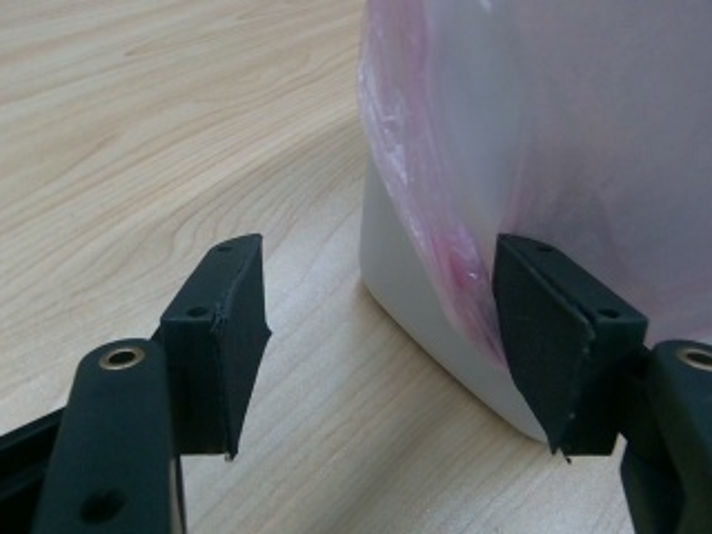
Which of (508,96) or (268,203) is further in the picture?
(268,203)

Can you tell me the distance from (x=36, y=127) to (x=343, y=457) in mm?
207

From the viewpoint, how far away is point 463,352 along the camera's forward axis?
0.485 ft

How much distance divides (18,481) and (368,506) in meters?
0.094

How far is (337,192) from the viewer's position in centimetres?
21.1

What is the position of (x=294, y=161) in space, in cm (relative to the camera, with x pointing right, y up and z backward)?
(-2.8, 4.8, -22.1)

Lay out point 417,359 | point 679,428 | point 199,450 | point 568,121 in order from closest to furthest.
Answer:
point 679,428, point 199,450, point 568,121, point 417,359

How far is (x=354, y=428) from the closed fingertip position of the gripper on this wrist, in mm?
54

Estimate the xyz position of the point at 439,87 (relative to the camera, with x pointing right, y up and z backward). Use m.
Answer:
(0.019, 0.041, -0.111)

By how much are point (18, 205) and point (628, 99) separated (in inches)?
8.37

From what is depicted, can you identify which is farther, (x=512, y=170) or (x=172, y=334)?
(x=512, y=170)

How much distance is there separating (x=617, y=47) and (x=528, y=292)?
48 mm

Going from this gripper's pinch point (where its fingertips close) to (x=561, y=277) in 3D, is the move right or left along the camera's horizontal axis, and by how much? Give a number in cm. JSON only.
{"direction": "right", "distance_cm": 3.1}

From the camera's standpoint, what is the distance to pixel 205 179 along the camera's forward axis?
20.9cm

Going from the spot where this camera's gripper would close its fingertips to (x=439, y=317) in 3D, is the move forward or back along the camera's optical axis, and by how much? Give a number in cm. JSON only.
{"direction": "forward", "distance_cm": 3.4}

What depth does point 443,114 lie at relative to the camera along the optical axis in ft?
0.371

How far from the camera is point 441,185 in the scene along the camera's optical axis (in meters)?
0.104

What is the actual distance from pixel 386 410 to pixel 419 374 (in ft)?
0.056

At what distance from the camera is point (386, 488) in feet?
0.452

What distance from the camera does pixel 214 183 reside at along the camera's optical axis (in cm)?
20.8

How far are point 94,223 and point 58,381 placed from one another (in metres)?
0.068

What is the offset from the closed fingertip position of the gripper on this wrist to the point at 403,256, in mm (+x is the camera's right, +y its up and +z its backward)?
(8, 11, -31)

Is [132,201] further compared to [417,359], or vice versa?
[132,201]

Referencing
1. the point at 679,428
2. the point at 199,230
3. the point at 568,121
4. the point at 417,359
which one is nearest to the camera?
the point at 679,428

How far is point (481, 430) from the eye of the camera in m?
0.151

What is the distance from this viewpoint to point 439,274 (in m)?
0.115

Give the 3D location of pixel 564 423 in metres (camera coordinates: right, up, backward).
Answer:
(0.035, -0.026, -0.081)
